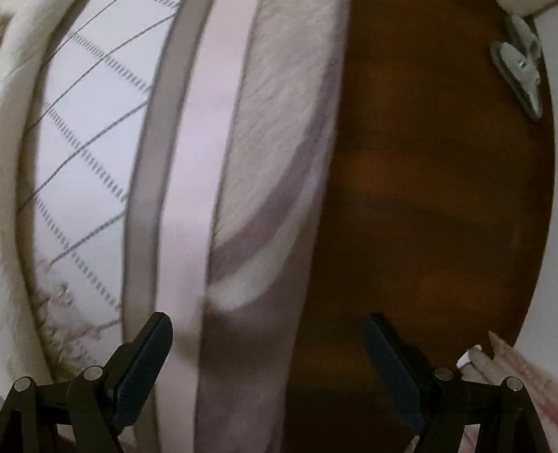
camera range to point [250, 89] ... 13 centimetres
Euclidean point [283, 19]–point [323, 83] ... 5 centimetres
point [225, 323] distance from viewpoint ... 13 centimetres
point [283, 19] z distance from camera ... 12 centimetres
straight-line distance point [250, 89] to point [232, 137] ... 3 centimetres
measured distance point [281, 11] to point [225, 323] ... 17 centimetres
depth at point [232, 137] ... 13 centimetres
